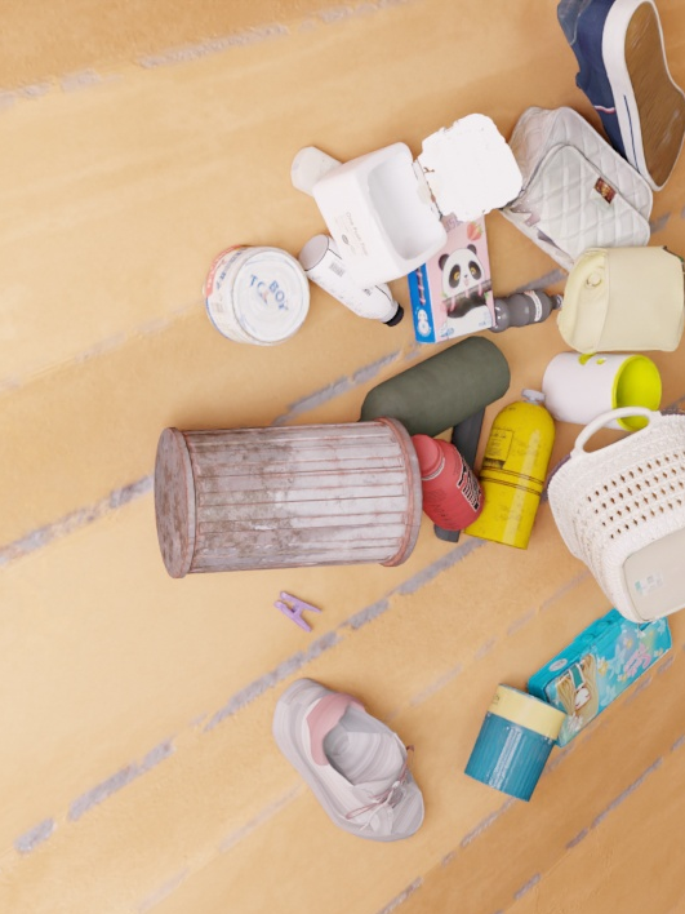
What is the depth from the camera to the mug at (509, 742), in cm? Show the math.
Edge pixels: (535, 696), (492, 788)
True size across the line of sight ≈ 11.3 cm
Size in the image = √((535 − 492)² + (788 − 696)²) = 102 px
Focal length ≈ 1180 px
Distance = focal length × true size ÷ size in the image = 1180 × 11.3 ÷ 102 = 130.7 cm
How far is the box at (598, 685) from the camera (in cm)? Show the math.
Edge pixels: (556, 742), (671, 636)
True size across the line of sight ≈ 18.8 cm
Size in the image = √((671 − 556)² + (742 − 636)²) = 156 px
Distance = focal length × true size ÷ size in the image = 1180 × 18.8 ÷ 156 = 142.2 cm
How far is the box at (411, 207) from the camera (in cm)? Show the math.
Edge pixels: (326, 228), (497, 126)
True size across the line of sight ≈ 18.0 cm
Size in the image = √((497 − 326)² + (228 − 126)²) = 199 px
Distance = focal length × true size ÷ size in the image = 1180 × 18.0 ÷ 199 = 106.7 cm
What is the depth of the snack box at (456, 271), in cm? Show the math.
Edge pixels: (451, 216), (451, 340)
True size across the line of sight ≈ 12.3 cm
Size in the image = 340 − 216 = 124 px
Distance = focal length × true size ÷ size in the image = 1180 × 12.3 ÷ 124 = 117.0 cm
